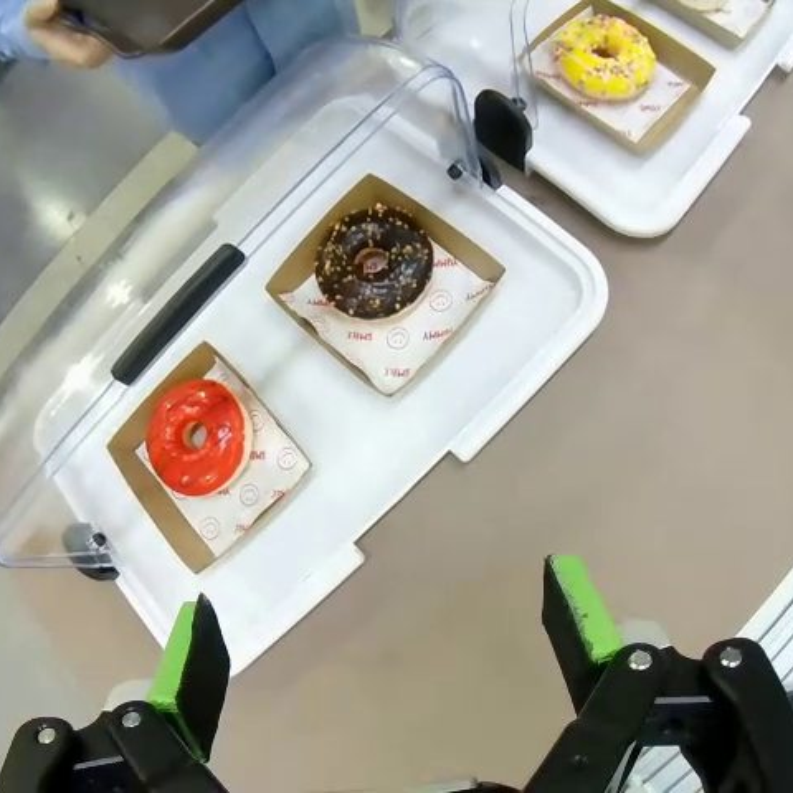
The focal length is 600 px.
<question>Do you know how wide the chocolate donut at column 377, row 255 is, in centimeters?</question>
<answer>about 9 cm</answer>
